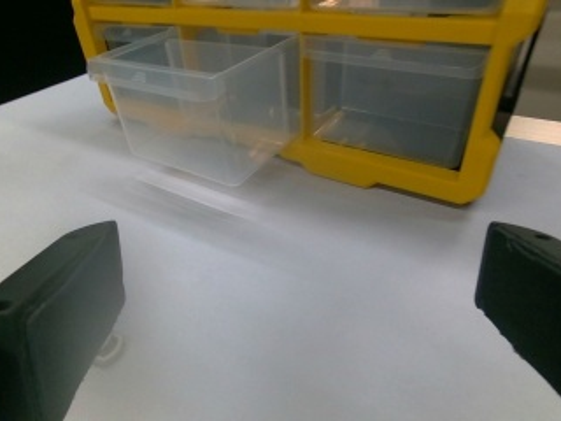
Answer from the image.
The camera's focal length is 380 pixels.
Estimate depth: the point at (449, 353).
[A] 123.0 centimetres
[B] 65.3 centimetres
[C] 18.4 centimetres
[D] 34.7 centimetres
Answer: C
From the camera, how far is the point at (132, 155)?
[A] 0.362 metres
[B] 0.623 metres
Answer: A
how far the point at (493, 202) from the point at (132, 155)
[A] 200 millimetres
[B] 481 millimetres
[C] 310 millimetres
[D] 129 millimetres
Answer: C
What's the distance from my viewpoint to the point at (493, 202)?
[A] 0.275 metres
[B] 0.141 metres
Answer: A
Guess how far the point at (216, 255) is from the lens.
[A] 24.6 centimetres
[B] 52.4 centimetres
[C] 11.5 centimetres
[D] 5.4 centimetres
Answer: A
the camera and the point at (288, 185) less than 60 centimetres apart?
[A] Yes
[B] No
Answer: A
